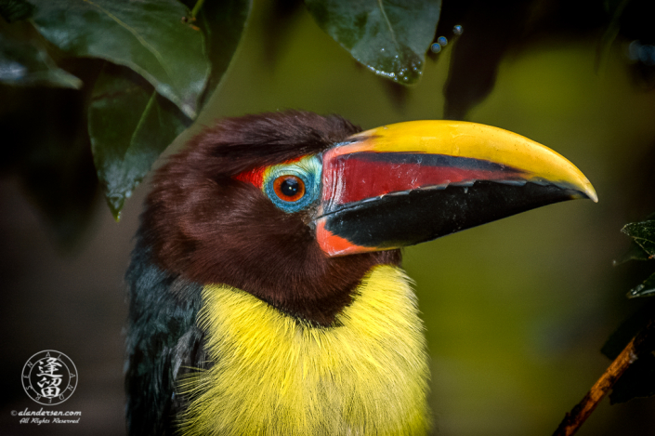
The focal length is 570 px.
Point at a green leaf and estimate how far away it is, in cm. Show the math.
Position in the image: (127, 132)
Opposite edges: (116, 219), (133, 74)
Apparent size = sqrt((133 - 116)^2 + (219 - 74)^2) = 146 px
Actual size: about 4.2 cm
Distance from the camera = focal length * actual size / apparent size = 570 * 4.2 / 146 = 16.4 cm
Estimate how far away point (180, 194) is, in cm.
15.8
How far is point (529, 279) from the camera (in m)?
0.172
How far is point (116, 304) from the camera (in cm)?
16.6
